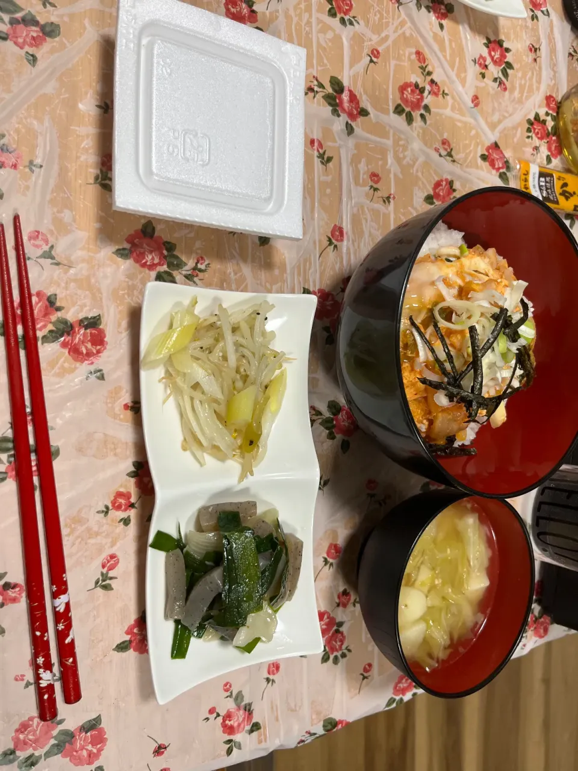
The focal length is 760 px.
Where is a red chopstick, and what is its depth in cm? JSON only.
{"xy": [49, 484], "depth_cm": 33.7}
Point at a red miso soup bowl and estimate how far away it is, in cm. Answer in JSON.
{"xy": [498, 592], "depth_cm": 41.0}
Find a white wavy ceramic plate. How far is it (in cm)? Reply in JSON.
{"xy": [220, 482], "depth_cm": 36.0}
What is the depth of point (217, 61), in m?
0.351
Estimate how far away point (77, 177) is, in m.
0.351
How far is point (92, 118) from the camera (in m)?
0.354
